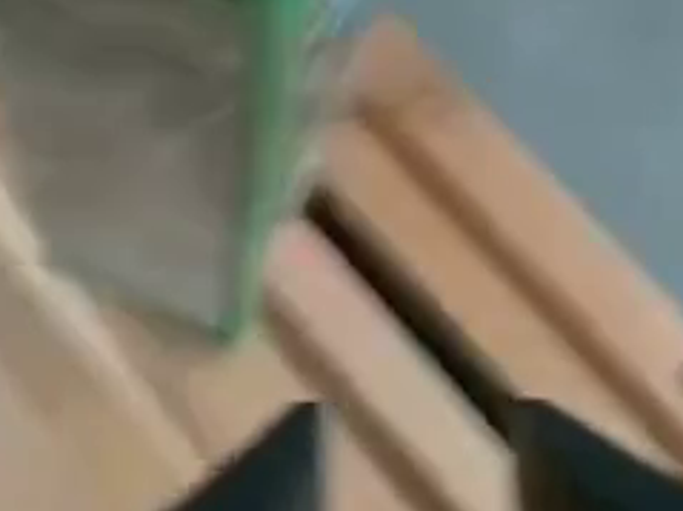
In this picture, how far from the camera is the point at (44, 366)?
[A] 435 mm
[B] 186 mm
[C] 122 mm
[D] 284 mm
B
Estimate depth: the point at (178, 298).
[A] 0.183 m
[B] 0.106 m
A
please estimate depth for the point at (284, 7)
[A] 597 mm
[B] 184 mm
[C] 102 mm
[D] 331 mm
C
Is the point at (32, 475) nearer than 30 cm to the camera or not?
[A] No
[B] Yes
B
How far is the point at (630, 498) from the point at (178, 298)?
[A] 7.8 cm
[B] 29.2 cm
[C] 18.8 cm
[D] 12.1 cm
D
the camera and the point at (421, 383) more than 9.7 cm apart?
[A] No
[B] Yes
B
